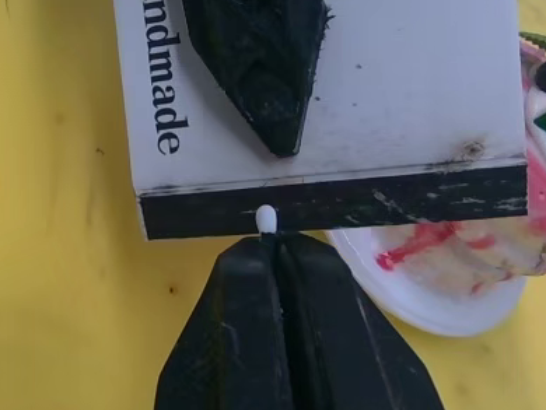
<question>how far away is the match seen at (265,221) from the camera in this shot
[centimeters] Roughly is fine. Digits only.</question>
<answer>11</answer>
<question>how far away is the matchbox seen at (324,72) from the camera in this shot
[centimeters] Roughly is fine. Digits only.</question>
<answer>11</answer>
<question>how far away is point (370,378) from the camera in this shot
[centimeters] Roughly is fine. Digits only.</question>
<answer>7</answer>
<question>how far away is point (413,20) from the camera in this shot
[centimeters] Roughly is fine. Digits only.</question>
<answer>11</answer>
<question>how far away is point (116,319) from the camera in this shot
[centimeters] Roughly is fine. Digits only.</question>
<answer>15</answer>
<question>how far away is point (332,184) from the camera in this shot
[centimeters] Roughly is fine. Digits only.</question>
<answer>12</answer>
